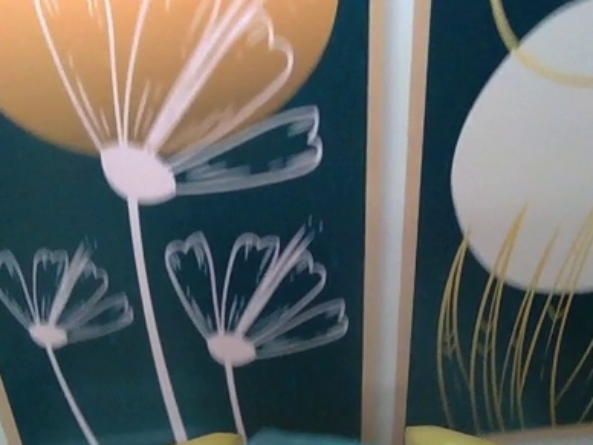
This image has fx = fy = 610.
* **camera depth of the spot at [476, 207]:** 48.4 centimetres
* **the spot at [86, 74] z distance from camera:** 41.1 centimetres
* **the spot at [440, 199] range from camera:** 47.7 centimetres
